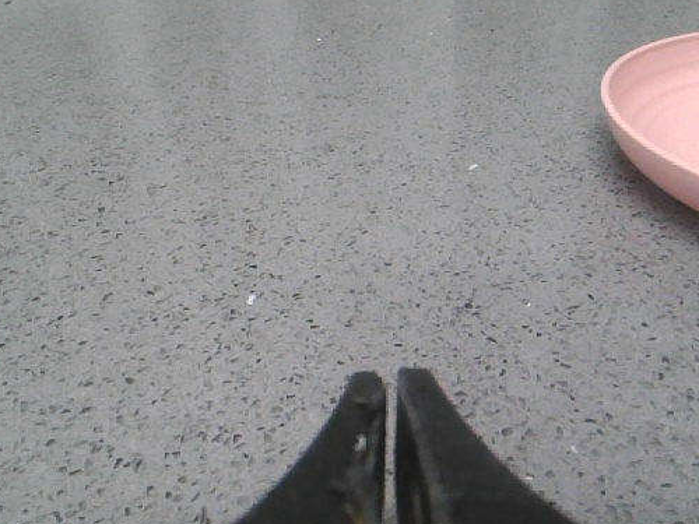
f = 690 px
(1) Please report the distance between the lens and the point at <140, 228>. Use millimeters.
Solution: The camera is 268 millimeters from the point at <140, 228>.
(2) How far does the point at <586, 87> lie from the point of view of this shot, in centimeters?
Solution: That's 36.6 centimeters.
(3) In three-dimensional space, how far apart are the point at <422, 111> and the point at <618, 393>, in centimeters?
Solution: Approximately 20.5 centimeters.
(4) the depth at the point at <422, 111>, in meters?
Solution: 0.351 meters.
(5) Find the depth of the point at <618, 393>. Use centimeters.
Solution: About 18.3 centimeters.
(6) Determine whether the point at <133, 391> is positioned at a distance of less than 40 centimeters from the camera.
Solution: yes
